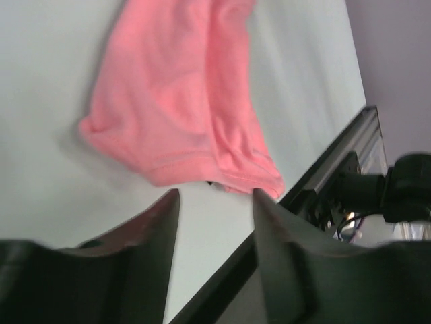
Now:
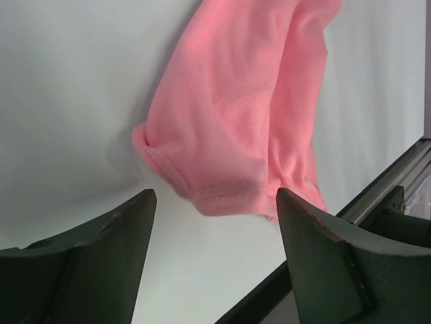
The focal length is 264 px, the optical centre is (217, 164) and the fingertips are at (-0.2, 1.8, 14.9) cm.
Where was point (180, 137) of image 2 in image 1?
[122, 120]
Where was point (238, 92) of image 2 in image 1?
[169, 76]
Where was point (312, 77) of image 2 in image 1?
[238, 57]
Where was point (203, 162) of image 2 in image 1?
[146, 138]
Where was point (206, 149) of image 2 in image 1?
[147, 127]
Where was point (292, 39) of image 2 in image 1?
[215, 27]
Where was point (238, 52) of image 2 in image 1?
[165, 44]
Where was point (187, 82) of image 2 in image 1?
[121, 73]
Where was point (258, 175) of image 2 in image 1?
[203, 146]
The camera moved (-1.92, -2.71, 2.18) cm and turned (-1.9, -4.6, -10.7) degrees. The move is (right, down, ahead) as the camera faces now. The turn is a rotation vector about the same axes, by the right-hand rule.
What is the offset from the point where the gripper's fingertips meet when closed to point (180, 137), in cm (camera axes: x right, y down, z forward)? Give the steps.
In image 1: (122, 120)
Lens distortion: small
Without the rotation = (122, 120) rotated by (1.9, 4.6, 10.7) degrees = (155, 97)
Disparity in y = 97 - 137 = -40 px
Pixels from centre = 97 - 164 = -67 px
Depth = (focal length * move down - pixels from centre * move ahead) / disparity = (264 * (-2.71) - (-67) * 2.18) / (-40) = (-715.44 - (-146.06)) / (-40) = -569.38 / (-40) = 14.2 cm
Right of the camera = (x - centre x) * depth / focal length = (180 - 217) * 14.2 / 264 = -2.0 cm
Down from the camera = (y - centre y) * depth / focal length = (137 - 164) * 14.2 / 264 = -1.5 cm
From the fingertips = (right, down, depth) - fingertips = (-2.0, -1.5, 14.2) - (-0.2, 1.8, 14.9) = (-1.8, -3.3, -0.7) cm
Between the fingers? no
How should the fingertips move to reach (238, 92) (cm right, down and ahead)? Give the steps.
In image 1: (169, 76)
Lens distortion: small
Without the rotation = (169, 76) rotated by (1.9, 4.6, 10.7) degrees = (208, 62)
Disparity in x = 208 - 238 = -30 px
Pixels from centre = 208 - 217 = -9 px
Depth = (focal length * move right - pixels from centre * move ahead) / disparity = (264 * (-1.92) - (-9) * 2.18) / (-30) = (-506.88 - (-19.62)) / (-30) = -487.26 / (-30) = 16.2 cm
Right of the camera = (x - centre x) * depth / focal length = (238 - 217) * 16.2 / 264 = 1.3 cm
Down from the camera = (y - centre y) * depth / focal length = (92 - 164) * 16.2 / 264 = -4.4 cm
From the fingertips = (right, down, depth) - fingertips = (1.3, -4.4, 16.2) - (-0.2, 1.8, 14.9) = (1.5, -6.2, 1.3) cm
Between the fingers? no
